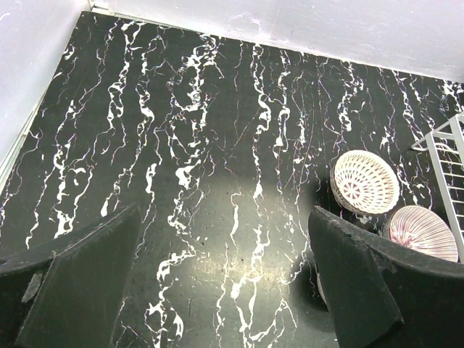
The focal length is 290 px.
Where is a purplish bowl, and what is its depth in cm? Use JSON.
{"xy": [422, 232], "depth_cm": 45.8}
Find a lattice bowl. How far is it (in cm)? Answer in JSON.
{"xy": [364, 182], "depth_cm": 49.3}
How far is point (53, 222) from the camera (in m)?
0.399
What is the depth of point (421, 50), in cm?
62.9
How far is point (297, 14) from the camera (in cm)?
58.5
